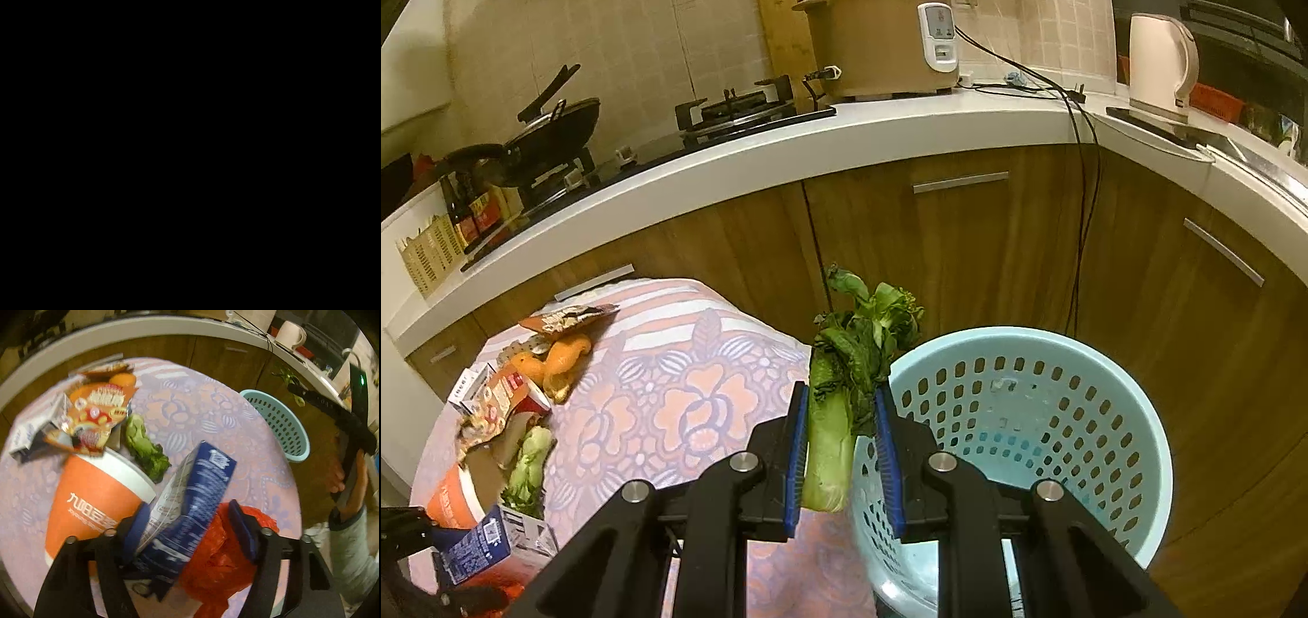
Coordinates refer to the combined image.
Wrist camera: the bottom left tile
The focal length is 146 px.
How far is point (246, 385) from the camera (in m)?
0.689
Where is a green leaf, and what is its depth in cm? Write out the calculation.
Position in the image: (145, 448)
Edges: (131, 456), (153, 442)
Size in the image = sqrt((153 - 131)^2 + (456 - 442)^2) = 26 px
Actual size ≈ 2.8 cm
Distance from the camera = focal length * actual size / size in the image = 146 * 2.8 / 26 = 15.7 cm
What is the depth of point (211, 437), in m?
0.193
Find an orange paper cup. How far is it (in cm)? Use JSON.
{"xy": [90, 500], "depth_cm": 8.6}
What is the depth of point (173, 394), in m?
0.215
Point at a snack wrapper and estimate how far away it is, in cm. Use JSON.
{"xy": [97, 414], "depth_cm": 11.8}
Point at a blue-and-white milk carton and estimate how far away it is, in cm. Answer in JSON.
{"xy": [189, 500], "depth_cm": 9.2}
